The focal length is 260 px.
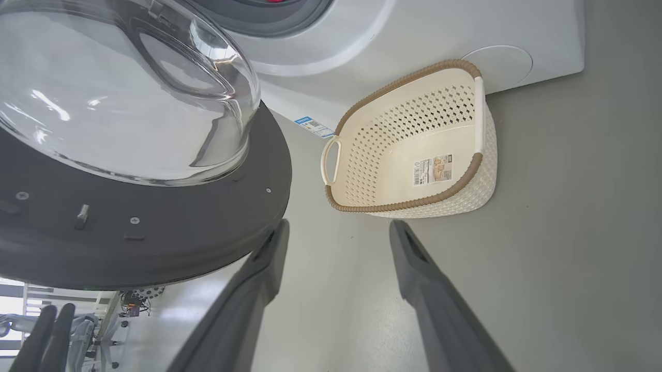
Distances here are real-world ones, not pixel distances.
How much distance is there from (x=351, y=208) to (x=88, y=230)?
31.5cm

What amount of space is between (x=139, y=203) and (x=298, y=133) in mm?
744

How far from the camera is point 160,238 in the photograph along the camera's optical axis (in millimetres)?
235

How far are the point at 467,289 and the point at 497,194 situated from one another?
6.10 inches

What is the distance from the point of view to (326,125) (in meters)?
0.688

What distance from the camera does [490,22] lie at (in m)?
0.306

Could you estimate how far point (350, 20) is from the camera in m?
0.369

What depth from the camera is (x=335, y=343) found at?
1.720 ft

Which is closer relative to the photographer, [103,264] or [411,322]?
[103,264]

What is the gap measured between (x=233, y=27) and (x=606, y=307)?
0.653m

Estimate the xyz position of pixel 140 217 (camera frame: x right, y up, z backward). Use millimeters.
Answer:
(-176, -31, -232)

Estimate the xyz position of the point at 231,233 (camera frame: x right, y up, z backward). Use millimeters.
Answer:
(-111, -56, -286)

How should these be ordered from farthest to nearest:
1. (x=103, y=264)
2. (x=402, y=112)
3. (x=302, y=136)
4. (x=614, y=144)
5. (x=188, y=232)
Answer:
(x=302, y=136)
(x=402, y=112)
(x=614, y=144)
(x=188, y=232)
(x=103, y=264)

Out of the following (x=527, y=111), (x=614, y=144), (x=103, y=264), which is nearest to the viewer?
(x=103, y=264)

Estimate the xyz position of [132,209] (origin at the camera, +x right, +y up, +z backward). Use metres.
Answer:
(-0.183, -0.023, -0.230)

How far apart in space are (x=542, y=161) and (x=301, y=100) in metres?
0.468

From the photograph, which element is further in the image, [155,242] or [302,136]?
[302,136]

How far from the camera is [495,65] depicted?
36.8 centimetres

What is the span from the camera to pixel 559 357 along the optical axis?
0.284 meters

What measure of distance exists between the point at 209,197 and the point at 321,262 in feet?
1.341

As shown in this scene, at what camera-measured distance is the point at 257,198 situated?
1.106ft

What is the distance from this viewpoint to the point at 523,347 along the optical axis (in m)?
0.312

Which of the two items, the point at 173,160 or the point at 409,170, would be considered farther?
the point at 409,170
